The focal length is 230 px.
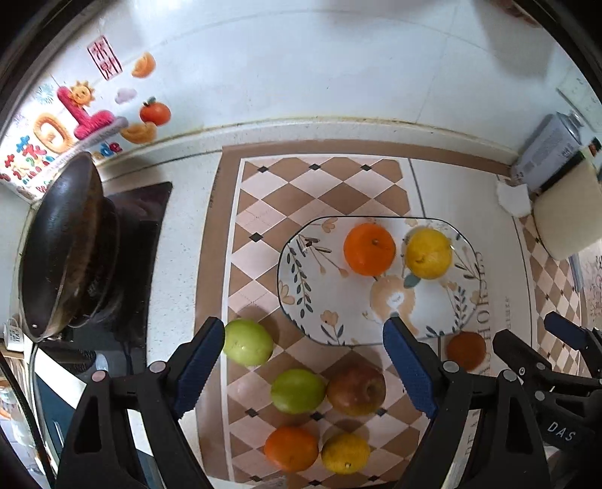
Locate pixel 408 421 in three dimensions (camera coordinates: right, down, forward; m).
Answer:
(0.141, 0.221, 0.224)

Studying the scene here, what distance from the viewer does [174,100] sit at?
258mm

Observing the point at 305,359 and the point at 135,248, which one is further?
the point at 135,248

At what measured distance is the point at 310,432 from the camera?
23.0 centimetres

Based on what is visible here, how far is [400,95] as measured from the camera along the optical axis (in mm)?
267

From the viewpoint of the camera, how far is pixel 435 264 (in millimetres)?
229

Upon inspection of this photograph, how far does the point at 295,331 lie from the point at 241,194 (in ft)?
0.699

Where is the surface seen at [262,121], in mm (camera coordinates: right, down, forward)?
(-66, -219, 329)

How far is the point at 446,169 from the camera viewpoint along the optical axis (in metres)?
0.337

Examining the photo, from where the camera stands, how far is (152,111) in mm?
265

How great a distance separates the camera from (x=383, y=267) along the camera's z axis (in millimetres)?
246

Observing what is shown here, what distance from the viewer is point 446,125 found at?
0.305 meters

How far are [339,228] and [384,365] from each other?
18.5cm

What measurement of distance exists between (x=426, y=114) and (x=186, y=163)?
0.433 meters

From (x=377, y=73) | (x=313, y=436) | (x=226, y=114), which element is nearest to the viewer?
(x=313, y=436)

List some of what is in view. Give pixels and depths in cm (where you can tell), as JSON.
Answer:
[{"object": "red apple", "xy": [356, 389], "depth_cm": 19.6}, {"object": "lemon", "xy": [345, 453]}, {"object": "floral plate", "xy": [320, 301], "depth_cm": 27.4}, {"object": "black wok", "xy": [64, 248]}]

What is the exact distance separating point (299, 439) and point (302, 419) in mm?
39

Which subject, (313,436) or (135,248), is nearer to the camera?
(313,436)
